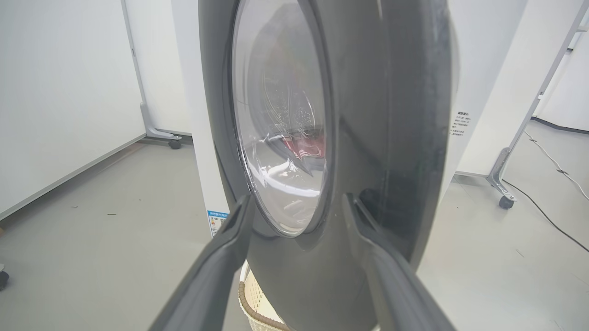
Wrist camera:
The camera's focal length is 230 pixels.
Q: What distance separates point (162, 219) from the camera?
A: 655 mm
Q: What distance separates point (101, 238) from the camera?
A: 565 mm
Q: What distance separates point (81, 143) from the camera?
A: 734 mm
